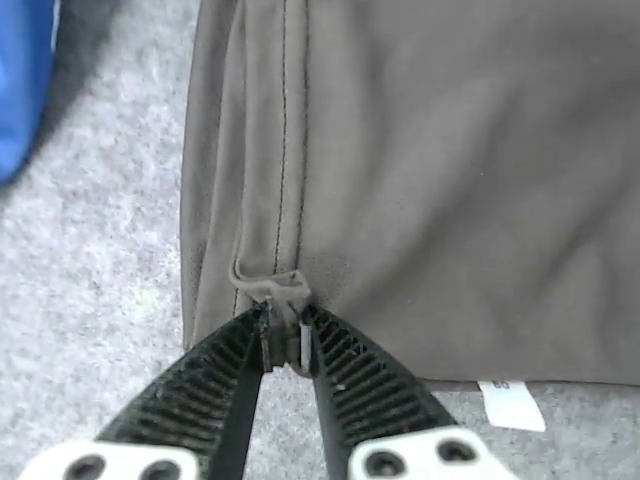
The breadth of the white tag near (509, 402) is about 20 mm.
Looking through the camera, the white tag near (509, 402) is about 160 mm away.
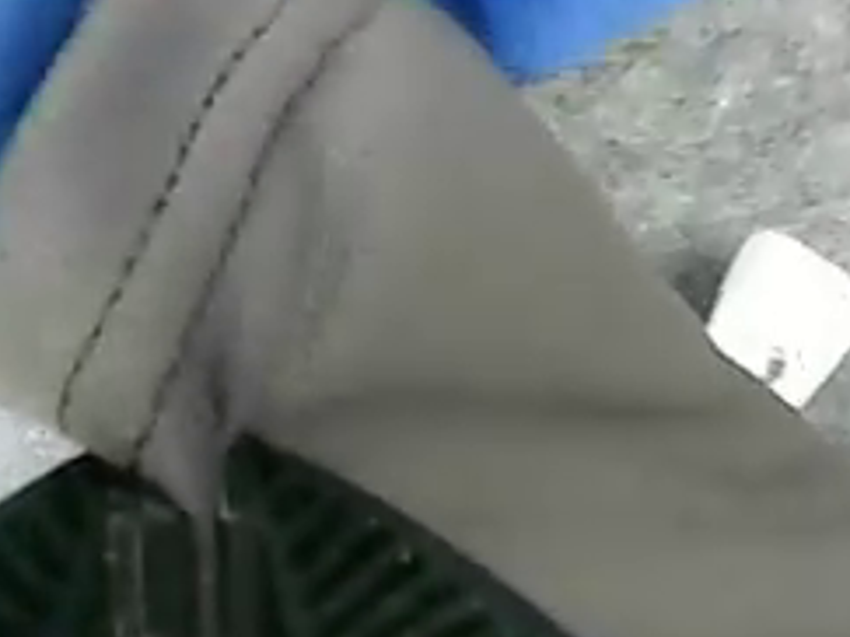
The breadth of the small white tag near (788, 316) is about 16 mm.
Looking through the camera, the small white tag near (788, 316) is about 170 mm away.
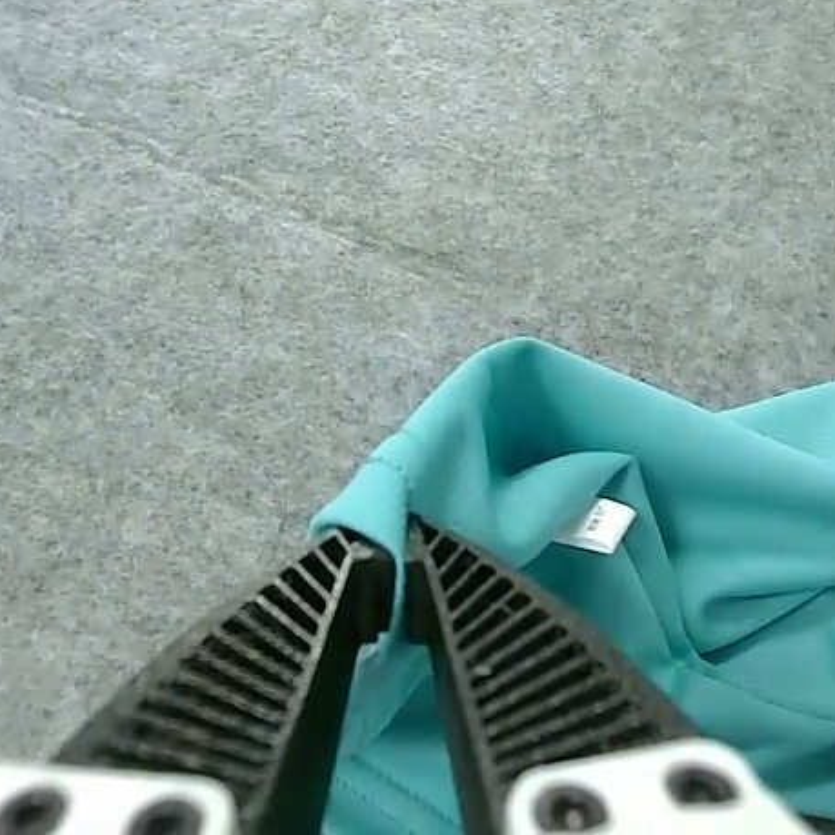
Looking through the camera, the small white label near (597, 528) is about 174 mm away.
